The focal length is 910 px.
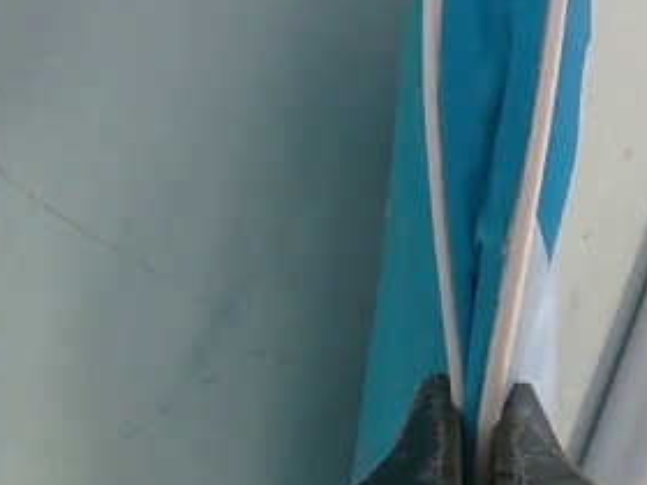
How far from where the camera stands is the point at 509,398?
0.131 meters

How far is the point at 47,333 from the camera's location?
23.4cm

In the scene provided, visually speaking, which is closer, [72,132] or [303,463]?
[72,132]

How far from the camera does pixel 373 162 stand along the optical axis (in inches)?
12.04

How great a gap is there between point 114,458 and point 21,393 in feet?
0.123

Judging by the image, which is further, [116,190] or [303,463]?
[303,463]

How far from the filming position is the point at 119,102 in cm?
23.1

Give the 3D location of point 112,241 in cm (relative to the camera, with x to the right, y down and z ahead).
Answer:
(-5.2, 0.0, 24.1)

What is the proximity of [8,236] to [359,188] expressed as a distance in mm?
119

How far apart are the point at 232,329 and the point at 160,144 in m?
0.064

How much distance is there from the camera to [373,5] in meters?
0.287

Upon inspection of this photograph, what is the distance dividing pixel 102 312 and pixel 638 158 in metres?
0.319

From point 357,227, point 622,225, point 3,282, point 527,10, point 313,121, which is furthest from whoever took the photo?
point 622,225

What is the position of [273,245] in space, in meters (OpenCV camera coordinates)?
(-0.014, 0.001, 0.282)

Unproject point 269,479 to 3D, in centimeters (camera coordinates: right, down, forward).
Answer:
(-1.8, 8.0, 30.9)

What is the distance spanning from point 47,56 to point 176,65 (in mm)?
35

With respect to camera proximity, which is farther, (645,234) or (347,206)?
(645,234)

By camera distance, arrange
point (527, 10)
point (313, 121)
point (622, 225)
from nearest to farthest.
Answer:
point (527, 10)
point (313, 121)
point (622, 225)

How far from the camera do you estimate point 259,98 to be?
0.864 ft

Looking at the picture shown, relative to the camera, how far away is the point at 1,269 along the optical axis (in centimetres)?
22.1

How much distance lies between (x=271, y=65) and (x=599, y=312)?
0.284m

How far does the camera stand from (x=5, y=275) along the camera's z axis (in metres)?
0.222

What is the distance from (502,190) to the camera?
0.132 meters
